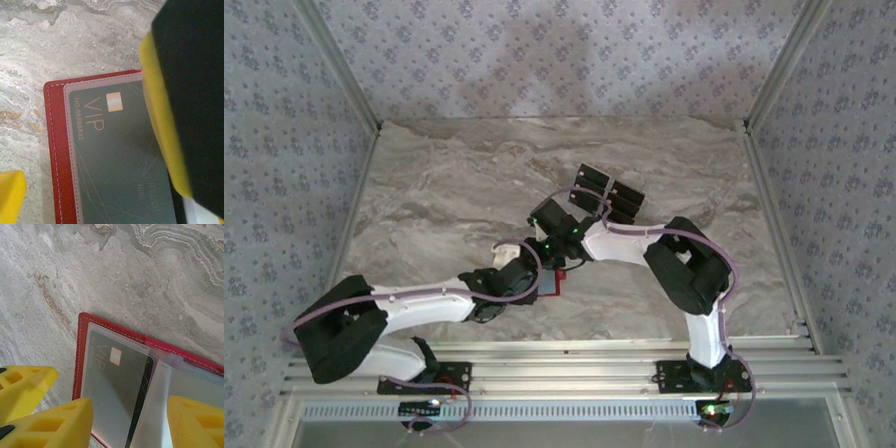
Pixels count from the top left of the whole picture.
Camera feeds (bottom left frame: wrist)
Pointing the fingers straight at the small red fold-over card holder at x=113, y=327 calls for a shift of 11 millimeters left and 24 millimeters up.
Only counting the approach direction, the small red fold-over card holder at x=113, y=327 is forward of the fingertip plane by 46 millimeters.
